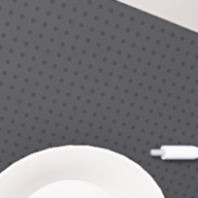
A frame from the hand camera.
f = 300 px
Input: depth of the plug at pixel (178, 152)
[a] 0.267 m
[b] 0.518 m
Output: [a]
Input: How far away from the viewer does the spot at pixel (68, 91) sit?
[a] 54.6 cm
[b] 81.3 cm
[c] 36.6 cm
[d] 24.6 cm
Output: [d]
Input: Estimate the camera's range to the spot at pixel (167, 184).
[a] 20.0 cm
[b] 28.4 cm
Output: [b]
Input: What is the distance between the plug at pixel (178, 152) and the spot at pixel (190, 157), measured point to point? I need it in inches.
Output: 0.5 in.
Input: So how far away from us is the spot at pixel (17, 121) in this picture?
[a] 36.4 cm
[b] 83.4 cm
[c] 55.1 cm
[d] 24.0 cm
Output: [d]
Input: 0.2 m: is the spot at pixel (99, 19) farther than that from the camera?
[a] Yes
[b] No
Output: [a]
